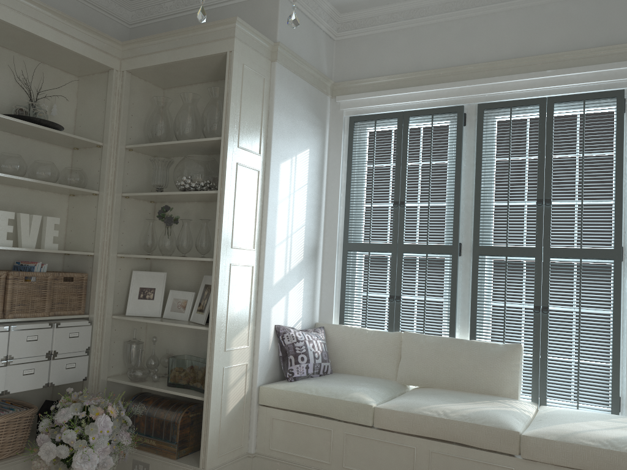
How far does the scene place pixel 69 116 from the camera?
12.4 feet

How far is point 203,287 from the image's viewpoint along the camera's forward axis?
3476 mm

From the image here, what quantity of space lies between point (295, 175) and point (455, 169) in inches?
43.2

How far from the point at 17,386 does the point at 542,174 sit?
337 centimetres

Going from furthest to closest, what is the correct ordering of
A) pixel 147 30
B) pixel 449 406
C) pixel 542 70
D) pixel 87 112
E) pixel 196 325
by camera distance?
pixel 147 30
pixel 87 112
pixel 542 70
pixel 196 325
pixel 449 406

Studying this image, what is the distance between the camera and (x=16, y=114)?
315 cm

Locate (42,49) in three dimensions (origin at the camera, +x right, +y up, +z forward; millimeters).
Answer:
(-1680, 1152, 3368)

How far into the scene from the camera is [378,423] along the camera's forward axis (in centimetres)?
303

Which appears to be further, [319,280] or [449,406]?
[319,280]

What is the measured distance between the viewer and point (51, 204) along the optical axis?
3.68 m

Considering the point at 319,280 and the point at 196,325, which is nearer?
the point at 196,325

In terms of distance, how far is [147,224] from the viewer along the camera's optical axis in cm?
388

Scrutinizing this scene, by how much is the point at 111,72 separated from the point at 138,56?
0.74 ft

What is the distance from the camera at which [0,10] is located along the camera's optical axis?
9.73ft

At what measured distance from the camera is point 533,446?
2615 millimetres

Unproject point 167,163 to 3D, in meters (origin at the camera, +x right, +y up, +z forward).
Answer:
(-0.98, 0.48, 3.66)

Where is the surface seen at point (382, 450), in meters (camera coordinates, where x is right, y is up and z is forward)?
(0.39, -1.20, 3.02)

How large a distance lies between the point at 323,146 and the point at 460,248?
129cm

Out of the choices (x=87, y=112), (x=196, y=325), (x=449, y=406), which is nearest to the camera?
(x=449, y=406)

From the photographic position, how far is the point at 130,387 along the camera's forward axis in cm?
377

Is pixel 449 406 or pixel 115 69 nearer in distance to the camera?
pixel 449 406

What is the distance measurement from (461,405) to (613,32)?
8.00 feet

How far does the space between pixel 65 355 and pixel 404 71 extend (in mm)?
2991
